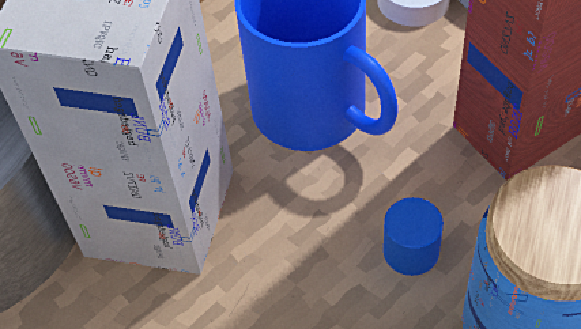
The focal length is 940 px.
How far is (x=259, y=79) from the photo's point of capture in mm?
559

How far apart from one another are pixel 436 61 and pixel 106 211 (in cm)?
25.1

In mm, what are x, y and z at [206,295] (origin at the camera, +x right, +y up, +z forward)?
(-48, -75, 547)

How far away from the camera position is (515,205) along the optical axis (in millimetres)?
434

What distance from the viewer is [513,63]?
1.644 feet

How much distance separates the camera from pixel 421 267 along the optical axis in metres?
0.536

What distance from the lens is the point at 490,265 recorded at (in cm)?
43.7

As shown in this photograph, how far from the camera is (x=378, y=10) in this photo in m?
0.667

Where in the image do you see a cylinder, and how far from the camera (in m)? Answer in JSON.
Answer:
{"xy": [412, 235], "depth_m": 0.521}

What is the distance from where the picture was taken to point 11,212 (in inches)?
19.63

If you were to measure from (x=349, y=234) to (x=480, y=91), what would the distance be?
0.382 feet

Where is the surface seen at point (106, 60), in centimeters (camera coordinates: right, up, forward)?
(-7.7, 4.4, 40.7)

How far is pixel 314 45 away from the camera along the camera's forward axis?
519mm

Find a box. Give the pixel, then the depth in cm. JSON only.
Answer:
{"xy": [117, 97], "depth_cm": 42.4}
